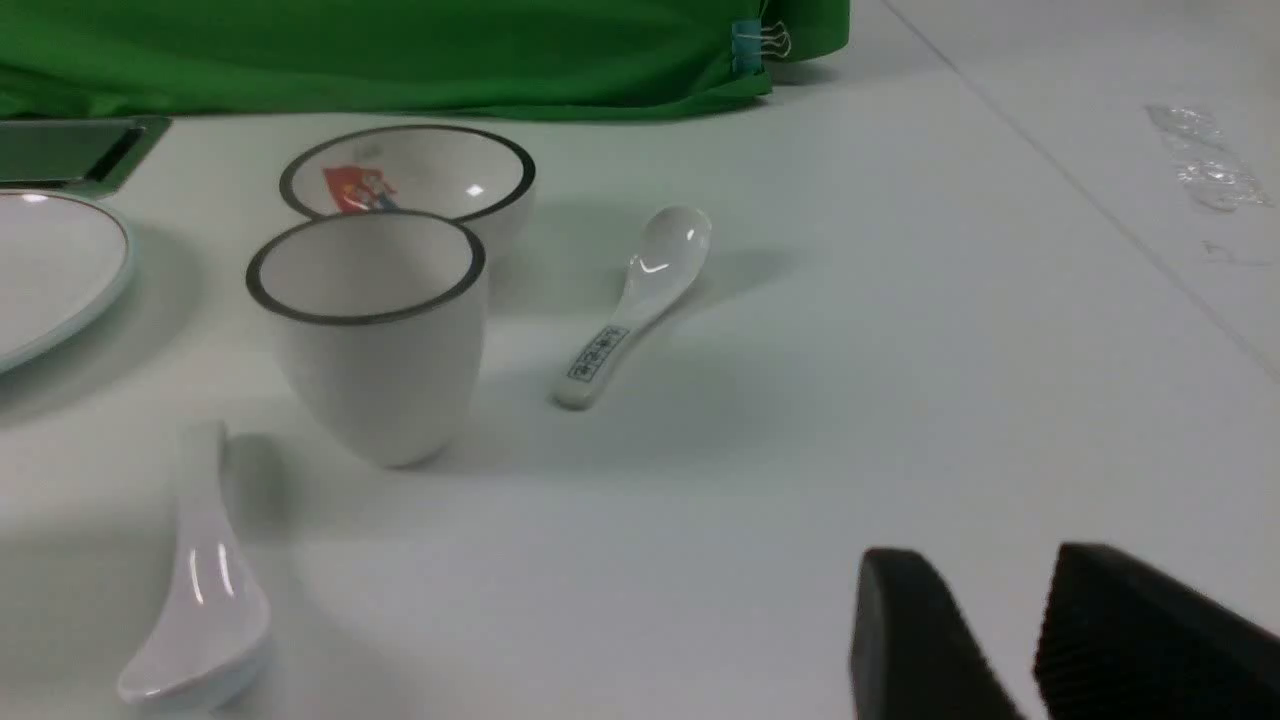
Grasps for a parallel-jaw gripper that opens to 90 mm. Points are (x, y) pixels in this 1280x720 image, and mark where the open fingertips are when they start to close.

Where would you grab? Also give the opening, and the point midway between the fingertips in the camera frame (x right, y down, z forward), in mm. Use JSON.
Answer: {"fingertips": [[604, 278], [719, 294]], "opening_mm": 57, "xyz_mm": [2, -43, 436]}

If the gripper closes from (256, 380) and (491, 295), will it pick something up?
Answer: Yes

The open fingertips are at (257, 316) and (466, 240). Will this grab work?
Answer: No

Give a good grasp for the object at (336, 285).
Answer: [[244, 354], [506, 312]]

